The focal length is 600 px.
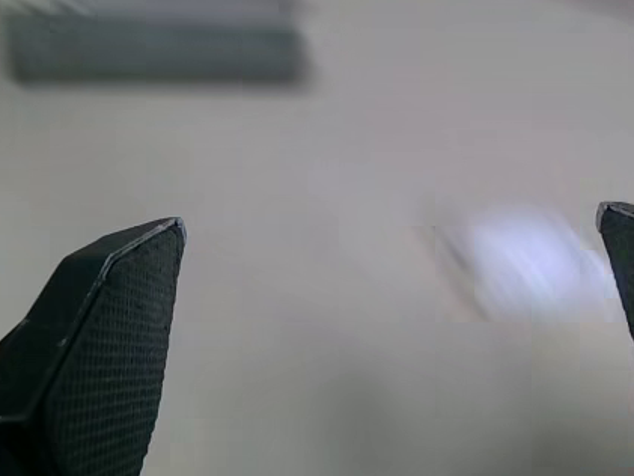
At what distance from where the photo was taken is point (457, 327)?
0.689 ft

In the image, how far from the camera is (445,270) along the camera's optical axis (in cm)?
23.4

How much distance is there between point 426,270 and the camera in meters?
0.234

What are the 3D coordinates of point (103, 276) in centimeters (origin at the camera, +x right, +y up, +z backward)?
(-2.6, -0.5, -7.3)

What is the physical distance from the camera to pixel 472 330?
20.8 cm

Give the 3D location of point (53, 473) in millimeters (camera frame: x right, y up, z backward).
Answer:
(-26, -24, -61)

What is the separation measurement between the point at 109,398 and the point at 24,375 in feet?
0.042

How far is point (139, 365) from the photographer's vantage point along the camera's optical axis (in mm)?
81

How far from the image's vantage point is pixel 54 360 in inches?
2.43

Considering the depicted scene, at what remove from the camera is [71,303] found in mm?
68

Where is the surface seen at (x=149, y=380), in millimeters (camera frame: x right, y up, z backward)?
(-24, -20, -85)

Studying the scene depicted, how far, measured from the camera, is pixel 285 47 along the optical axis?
0.332m

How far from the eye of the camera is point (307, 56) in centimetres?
35.7
